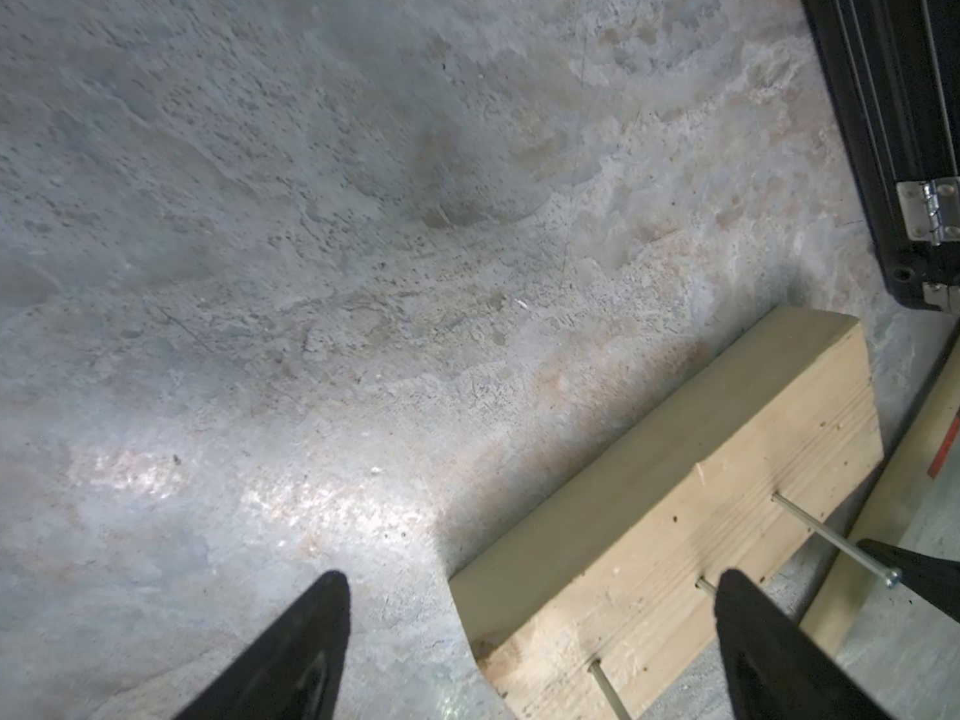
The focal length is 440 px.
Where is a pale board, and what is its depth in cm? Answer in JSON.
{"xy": [580, 589], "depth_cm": 14.9}
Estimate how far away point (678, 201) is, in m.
0.186
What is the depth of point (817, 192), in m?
0.220
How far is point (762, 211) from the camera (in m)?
0.207
